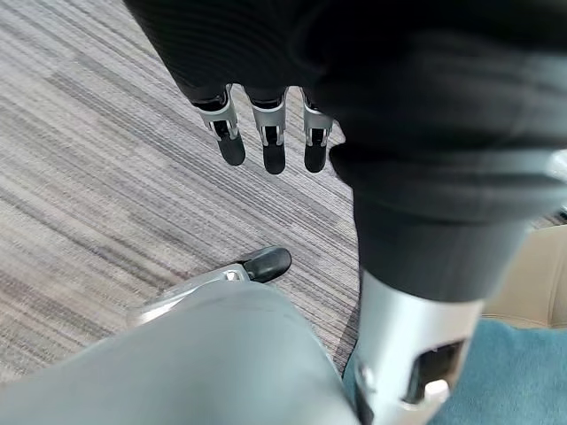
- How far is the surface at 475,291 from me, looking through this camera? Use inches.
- 2.4in.
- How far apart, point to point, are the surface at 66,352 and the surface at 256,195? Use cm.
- roughly 44.7cm
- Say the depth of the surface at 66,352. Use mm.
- Roughly 483mm from the viewpoint.
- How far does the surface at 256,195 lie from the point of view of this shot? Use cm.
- About 60.6cm from the camera.
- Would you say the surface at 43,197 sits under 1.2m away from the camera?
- Yes.
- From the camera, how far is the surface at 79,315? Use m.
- It's about 0.498m away.
